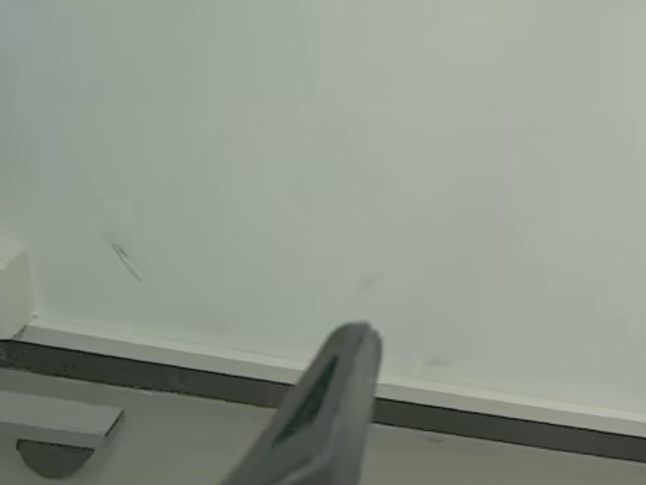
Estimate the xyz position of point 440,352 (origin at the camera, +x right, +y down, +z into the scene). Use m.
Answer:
(0.130, 0.122, 0.776)

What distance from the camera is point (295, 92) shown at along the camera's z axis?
0.69m

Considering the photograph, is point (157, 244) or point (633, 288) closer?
point (633, 288)

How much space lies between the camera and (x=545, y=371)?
75.7cm

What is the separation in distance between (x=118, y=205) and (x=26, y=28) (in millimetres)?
178

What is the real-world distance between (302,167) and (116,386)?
1.161 feet

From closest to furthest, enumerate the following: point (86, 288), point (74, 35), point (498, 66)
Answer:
point (498, 66) → point (74, 35) → point (86, 288)

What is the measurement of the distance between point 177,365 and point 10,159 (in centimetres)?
26.6

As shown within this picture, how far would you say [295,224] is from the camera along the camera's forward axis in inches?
29.52

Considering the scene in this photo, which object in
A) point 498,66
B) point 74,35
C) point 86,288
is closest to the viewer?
point 498,66

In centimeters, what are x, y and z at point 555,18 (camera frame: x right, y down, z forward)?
(20.1, -19.8, 60.2)

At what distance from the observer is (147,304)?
835 mm

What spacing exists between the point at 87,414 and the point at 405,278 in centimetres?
33.0

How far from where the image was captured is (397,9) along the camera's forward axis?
25.00 inches

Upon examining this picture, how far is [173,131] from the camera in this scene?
2.416 ft

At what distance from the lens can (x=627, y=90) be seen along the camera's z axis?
0.61 m

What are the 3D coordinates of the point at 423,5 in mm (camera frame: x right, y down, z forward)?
(88, -207, 627)

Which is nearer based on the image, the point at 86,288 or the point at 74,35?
the point at 74,35

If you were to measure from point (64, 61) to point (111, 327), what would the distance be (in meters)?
0.29

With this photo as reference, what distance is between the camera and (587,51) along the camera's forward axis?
60.5 centimetres

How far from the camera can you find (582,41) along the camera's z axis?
603 millimetres

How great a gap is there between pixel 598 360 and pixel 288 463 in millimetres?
728
